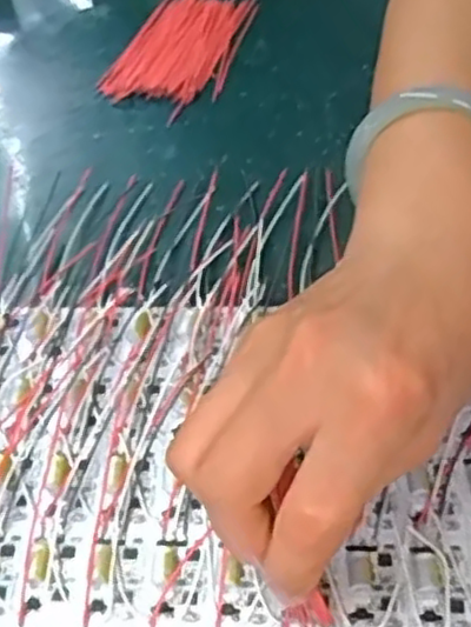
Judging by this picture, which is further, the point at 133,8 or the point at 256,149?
the point at 133,8

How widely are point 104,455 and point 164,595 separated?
0.198 ft

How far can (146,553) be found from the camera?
28.5 cm

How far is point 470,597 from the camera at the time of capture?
26.8 cm

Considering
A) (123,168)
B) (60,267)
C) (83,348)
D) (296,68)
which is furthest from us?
(296,68)

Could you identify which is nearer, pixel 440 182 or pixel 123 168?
pixel 440 182

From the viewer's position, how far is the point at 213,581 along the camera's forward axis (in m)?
0.274

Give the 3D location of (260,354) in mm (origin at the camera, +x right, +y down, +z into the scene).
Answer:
(8, 13, 242)

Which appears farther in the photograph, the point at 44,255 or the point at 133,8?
the point at 133,8

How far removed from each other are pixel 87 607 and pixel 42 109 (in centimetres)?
27.9

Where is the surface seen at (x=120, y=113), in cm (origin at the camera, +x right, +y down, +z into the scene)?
(-6.3, -11.0, 44.4)

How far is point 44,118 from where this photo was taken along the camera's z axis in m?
0.442

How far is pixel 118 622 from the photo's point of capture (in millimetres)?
270

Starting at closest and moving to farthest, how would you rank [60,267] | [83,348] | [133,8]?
[83,348], [60,267], [133,8]

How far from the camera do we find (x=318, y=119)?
1.406 ft

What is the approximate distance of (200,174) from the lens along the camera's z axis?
1.327ft

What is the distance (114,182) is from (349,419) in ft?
0.749

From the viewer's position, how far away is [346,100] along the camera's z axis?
0.435 metres

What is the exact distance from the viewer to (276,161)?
41.0 cm

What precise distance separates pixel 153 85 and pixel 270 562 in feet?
0.978

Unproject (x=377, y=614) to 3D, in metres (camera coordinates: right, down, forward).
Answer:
(0.047, 0.101, 0.266)

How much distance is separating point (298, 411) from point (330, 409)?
0.41 inches

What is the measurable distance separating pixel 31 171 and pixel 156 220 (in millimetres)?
79
